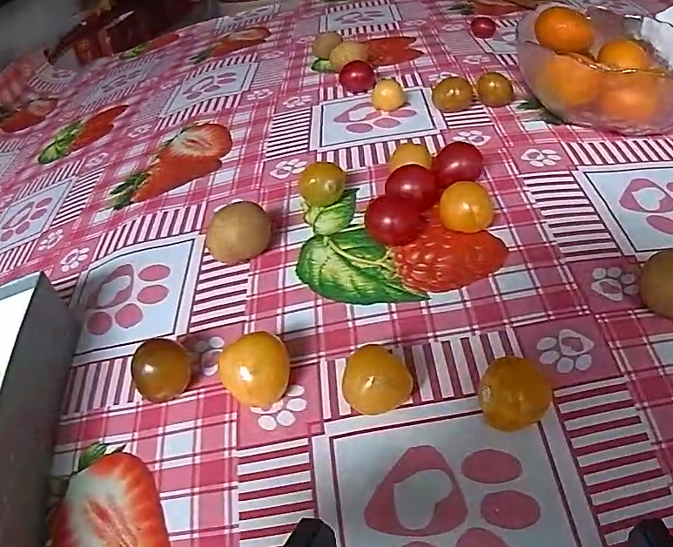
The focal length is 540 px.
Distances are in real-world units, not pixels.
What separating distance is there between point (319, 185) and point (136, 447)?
5.25 inches

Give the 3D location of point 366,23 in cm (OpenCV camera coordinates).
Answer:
(1.5, -24.1, 48.0)

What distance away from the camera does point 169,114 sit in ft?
1.30

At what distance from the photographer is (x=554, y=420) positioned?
14.7 centimetres

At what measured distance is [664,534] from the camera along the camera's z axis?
0.08m

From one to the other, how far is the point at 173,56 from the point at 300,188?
0.39 m

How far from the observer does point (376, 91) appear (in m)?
0.31

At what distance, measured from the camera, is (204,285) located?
0.757 feet

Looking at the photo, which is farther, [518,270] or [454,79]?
[454,79]

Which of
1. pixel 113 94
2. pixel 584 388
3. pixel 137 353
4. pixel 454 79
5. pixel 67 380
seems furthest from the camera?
pixel 113 94

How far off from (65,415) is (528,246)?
19.9cm

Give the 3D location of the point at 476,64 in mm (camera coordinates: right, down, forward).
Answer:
(90, -152, 356)

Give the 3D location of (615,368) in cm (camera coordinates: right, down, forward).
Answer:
(9.0, 2.9, 15.5)

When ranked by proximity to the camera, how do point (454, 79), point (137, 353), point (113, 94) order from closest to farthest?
point (137, 353) → point (454, 79) → point (113, 94)

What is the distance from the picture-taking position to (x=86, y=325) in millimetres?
230

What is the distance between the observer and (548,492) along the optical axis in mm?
131

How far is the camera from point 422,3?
508 mm

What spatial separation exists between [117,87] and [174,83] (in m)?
0.09

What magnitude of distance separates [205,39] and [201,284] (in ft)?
1.41

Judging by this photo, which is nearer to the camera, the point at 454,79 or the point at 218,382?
the point at 218,382

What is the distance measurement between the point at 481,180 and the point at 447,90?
81 mm

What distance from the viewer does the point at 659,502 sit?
4.70 inches

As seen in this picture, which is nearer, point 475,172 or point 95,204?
point 475,172
